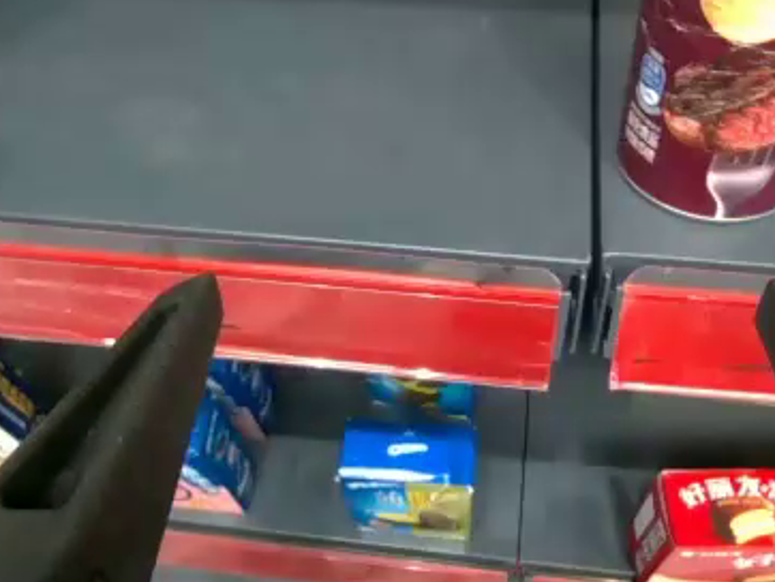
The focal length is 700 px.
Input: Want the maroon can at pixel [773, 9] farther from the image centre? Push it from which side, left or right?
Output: Left
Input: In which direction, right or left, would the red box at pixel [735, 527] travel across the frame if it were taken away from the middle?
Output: Right
